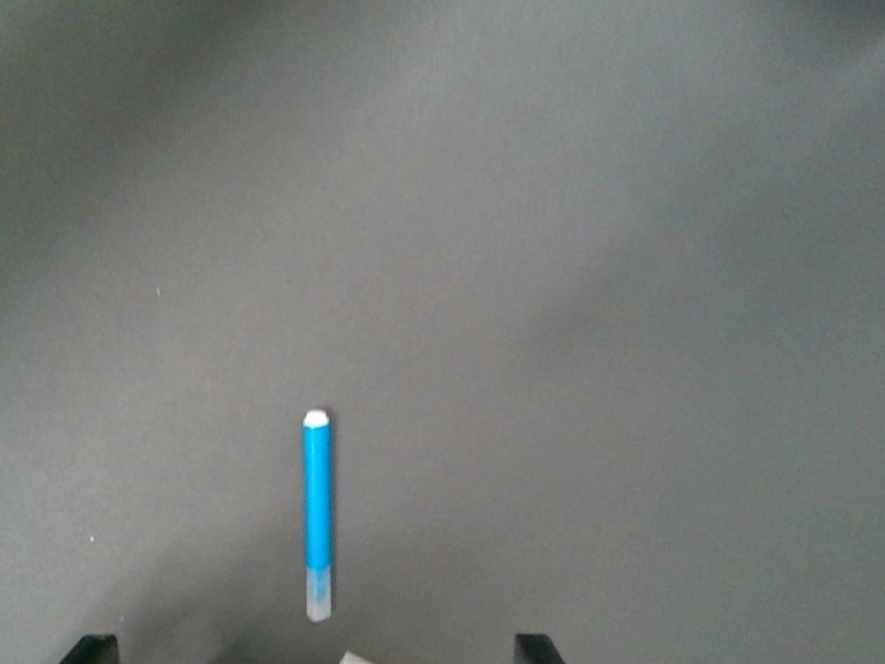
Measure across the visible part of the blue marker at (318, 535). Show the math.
Actual size: about 13.8 cm
Endpoints: (317, 410), (320, 621)
Size in the image = sqrt((320 - 317)^2 + (621 - 410)^2) = 211 px
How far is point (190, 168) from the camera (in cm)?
38.8
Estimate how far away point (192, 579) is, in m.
0.436
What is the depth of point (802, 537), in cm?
41.2
